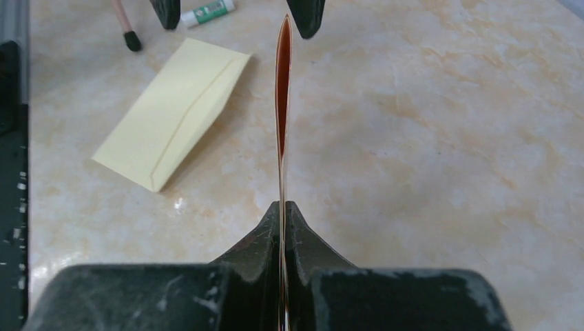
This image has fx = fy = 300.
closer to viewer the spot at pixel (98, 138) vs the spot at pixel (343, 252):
the spot at pixel (343, 252)
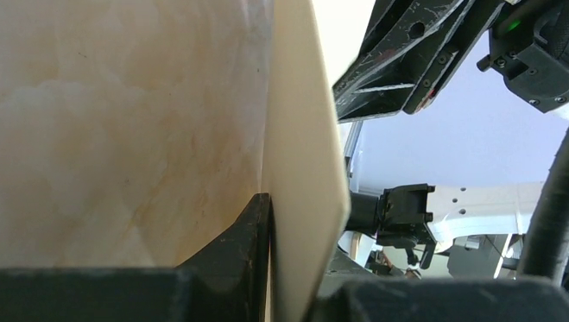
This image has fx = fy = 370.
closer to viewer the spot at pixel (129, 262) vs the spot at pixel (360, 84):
the spot at pixel (129, 262)
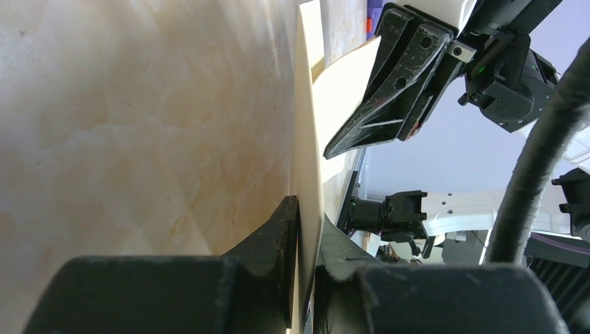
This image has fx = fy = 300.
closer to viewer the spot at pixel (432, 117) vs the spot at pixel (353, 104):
the spot at pixel (353, 104)
